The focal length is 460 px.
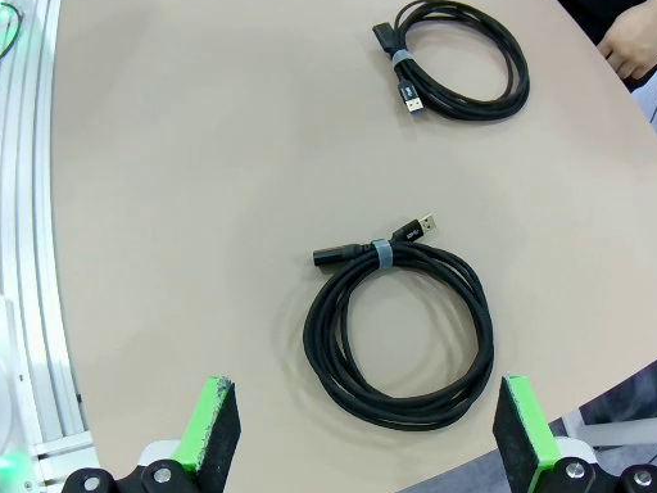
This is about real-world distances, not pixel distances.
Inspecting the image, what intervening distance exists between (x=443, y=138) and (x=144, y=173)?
0.851 ft

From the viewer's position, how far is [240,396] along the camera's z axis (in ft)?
1.010

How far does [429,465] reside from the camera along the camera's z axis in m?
0.291

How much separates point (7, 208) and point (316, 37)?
45.8 centimetres

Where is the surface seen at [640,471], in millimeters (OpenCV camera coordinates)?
(70, 49, 78)

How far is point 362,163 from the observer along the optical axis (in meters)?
0.379

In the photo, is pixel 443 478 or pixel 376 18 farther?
pixel 443 478

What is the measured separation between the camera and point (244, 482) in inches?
11.22

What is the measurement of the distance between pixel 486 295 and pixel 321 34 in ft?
0.985

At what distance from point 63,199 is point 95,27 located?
0.232 meters

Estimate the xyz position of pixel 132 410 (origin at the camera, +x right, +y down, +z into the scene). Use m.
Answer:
(-0.143, 0.116, 0.302)

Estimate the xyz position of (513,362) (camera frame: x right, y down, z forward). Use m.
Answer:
(0.138, 0.085, 0.319)

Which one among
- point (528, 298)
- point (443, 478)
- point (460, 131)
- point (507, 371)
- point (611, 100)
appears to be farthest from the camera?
point (443, 478)

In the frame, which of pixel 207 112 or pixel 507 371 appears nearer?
pixel 507 371

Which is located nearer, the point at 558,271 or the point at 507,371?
the point at 507,371

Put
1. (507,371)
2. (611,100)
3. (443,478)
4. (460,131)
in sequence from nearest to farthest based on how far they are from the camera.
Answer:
(507,371) < (460,131) < (611,100) < (443,478)

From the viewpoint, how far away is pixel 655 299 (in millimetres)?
339

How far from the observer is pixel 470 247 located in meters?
0.353

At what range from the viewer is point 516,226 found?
1.183 feet

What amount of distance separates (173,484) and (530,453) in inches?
3.19

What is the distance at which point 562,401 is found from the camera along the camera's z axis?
0.308m

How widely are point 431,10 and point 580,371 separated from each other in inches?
14.77

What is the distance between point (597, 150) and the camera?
394mm
